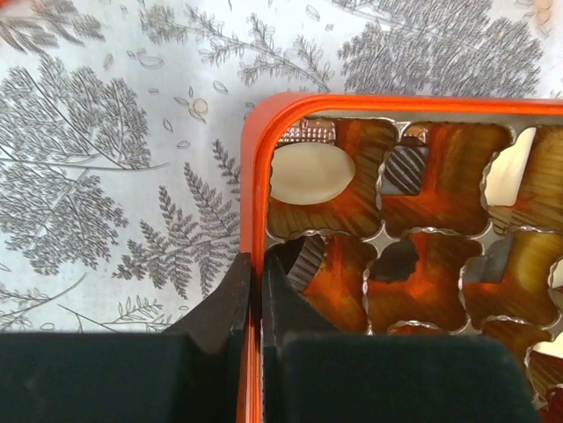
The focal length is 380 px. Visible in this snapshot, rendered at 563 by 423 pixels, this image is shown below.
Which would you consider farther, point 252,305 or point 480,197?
point 480,197

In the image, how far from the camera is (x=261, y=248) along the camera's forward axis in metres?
0.121

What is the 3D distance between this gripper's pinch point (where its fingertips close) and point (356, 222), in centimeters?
4.7

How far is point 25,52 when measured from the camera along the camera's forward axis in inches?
6.88

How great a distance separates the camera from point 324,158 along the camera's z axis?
154mm

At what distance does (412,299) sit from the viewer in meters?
0.182

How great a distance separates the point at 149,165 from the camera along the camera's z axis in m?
0.191

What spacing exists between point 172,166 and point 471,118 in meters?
0.136

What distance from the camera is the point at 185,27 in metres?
0.187

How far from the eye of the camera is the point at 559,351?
192mm

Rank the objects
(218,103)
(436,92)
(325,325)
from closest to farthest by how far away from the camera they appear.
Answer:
(325,325), (218,103), (436,92)

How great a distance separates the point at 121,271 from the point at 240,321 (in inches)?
5.28

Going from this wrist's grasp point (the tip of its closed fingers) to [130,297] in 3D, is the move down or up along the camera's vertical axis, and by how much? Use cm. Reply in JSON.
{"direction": "down", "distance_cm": 2.5}

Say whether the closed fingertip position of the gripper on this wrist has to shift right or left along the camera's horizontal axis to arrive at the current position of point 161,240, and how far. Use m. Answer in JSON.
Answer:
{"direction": "left", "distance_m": 0.054}

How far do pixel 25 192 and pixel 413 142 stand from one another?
0.612ft

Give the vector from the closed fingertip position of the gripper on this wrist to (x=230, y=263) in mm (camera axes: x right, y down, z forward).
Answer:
(-19, 8, 56)

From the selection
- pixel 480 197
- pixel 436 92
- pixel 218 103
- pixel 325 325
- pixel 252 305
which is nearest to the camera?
pixel 325 325

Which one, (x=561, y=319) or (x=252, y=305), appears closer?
(x=252, y=305)

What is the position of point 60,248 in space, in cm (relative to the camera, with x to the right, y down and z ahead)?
(-11.4, 1.9, 18.8)

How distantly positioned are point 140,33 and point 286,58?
2.92 inches

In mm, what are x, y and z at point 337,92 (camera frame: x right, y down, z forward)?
(30, -65, 208)

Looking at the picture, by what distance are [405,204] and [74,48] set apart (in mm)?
174

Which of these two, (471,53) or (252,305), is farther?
(471,53)

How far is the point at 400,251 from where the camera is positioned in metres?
0.178

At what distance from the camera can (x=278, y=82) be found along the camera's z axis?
0.199m

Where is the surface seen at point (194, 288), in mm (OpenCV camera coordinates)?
(-47, 42, 203)

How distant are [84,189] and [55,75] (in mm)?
56
